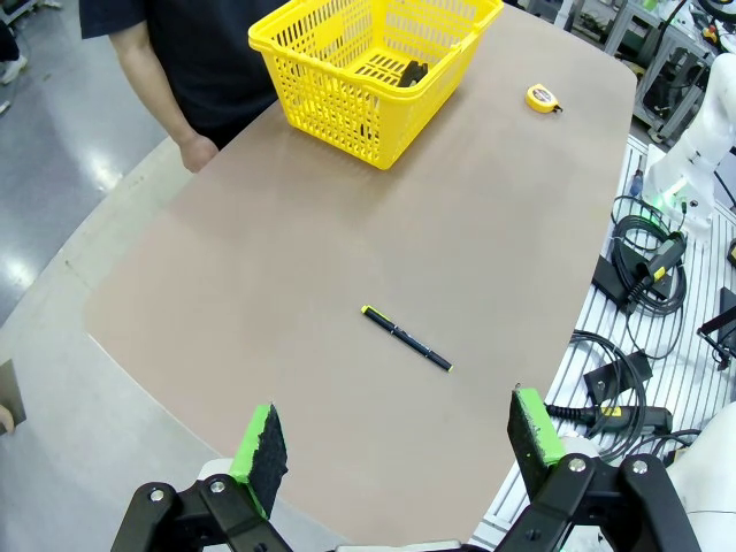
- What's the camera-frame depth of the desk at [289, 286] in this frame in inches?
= 20.9
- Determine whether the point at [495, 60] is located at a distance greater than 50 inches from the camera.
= no
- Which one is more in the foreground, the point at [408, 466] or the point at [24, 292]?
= point at [408, 466]
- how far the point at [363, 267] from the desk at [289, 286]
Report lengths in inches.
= 4.0
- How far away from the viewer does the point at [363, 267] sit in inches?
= 21.6
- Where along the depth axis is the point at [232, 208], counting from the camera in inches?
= 22.7
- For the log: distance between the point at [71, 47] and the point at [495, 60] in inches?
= 123.7
